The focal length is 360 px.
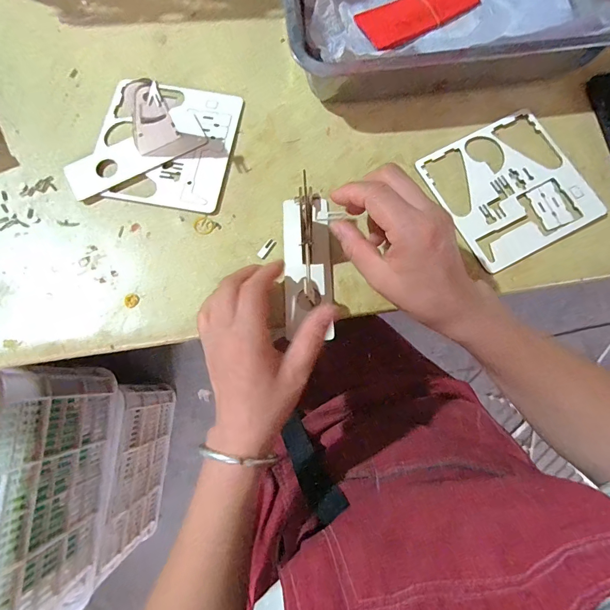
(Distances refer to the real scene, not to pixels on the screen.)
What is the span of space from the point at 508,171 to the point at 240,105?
298 mm

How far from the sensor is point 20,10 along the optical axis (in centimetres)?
43.8

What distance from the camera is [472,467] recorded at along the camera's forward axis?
367 mm

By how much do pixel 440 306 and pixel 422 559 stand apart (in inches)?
6.49

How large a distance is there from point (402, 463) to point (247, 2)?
0.559m

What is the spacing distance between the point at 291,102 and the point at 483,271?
276 mm

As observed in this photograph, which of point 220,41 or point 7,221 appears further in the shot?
point 220,41

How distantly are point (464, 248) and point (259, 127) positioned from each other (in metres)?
0.254

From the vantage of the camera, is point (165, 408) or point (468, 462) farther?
point (165, 408)

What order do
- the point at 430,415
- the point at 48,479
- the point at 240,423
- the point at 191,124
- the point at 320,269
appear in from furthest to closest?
the point at 48,479 → the point at 430,415 → the point at 191,124 → the point at 320,269 → the point at 240,423

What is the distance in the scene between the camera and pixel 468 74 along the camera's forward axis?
0.405m

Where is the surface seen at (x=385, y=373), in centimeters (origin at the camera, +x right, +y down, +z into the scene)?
(11.5, 9.7, 51.6)

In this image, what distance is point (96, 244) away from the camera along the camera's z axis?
1.210 feet

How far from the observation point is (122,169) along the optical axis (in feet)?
1.258

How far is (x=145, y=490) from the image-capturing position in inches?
35.55

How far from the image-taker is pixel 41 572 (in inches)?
21.39

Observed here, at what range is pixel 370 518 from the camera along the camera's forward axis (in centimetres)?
26.4

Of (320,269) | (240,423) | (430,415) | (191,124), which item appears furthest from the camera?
(430,415)

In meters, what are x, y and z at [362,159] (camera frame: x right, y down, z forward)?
(0.062, -0.158, 0.394)

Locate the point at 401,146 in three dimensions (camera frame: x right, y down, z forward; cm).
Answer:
(10.5, -17.2, 39.6)

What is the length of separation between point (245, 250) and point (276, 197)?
68 mm

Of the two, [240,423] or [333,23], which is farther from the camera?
[333,23]

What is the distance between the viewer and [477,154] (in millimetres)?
390
